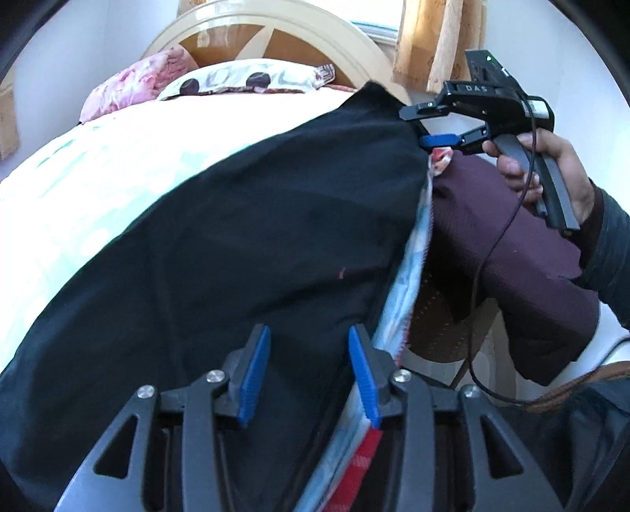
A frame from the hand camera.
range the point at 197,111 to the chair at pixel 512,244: 68 centimetres
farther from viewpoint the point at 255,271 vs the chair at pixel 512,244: The chair at pixel 512,244
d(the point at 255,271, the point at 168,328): 6 centimetres
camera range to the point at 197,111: 46 centimetres
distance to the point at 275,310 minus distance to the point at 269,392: 3 centimetres
